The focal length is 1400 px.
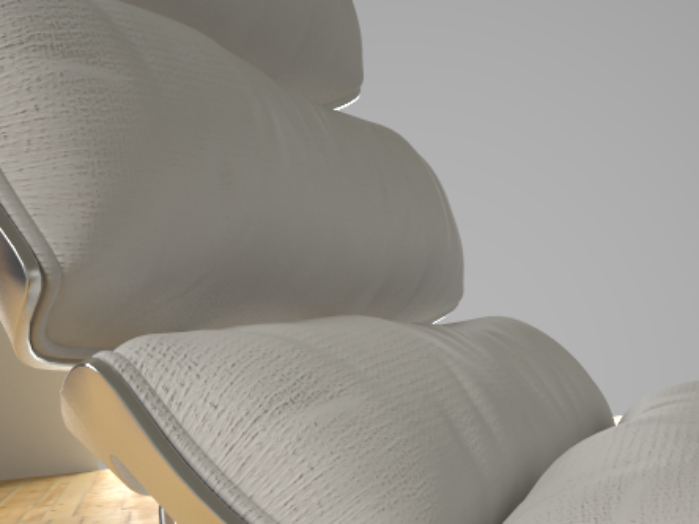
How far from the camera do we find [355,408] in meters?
0.41

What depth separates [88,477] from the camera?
5.47 meters

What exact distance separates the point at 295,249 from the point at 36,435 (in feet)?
17.9

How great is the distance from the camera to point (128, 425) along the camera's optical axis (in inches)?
15.2

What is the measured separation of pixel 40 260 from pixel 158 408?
5cm

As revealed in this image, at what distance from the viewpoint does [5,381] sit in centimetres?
583

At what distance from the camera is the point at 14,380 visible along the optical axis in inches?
230

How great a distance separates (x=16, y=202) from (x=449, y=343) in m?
0.22

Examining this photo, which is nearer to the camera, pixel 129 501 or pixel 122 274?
pixel 122 274

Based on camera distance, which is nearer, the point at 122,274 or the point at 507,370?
the point at 122,274

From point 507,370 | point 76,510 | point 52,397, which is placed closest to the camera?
point 507,370

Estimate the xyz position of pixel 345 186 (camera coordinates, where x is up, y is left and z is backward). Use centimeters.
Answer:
(3, 0, -64)

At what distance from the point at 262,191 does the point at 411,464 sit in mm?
147

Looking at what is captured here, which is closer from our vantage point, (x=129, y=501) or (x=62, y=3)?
(x=62, y=3)

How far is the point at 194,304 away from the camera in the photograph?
0.51 meters

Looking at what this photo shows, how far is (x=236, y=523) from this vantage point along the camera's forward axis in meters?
0.38

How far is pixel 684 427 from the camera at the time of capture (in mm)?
454

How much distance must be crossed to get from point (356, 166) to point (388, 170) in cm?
5

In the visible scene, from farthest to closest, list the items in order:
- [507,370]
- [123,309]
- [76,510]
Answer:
[76,510] > [507,370] > [123,309]

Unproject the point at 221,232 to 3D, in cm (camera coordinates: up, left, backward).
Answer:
(1, 4, -49)

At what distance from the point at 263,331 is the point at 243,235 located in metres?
0.07

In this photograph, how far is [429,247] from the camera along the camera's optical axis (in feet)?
2.54

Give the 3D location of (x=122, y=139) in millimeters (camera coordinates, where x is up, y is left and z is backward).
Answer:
(37, 69, -428)
